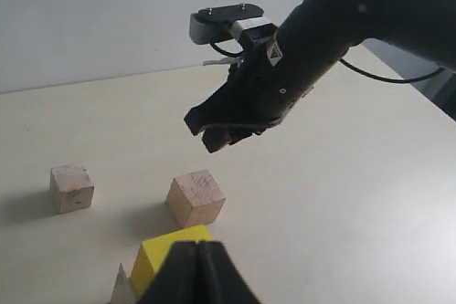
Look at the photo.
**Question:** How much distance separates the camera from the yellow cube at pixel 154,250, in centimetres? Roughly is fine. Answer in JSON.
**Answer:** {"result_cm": 37}

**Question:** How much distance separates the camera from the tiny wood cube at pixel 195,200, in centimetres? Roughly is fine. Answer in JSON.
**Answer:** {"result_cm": 53}

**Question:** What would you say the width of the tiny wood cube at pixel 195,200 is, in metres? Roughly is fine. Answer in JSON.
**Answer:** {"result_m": 0.07}

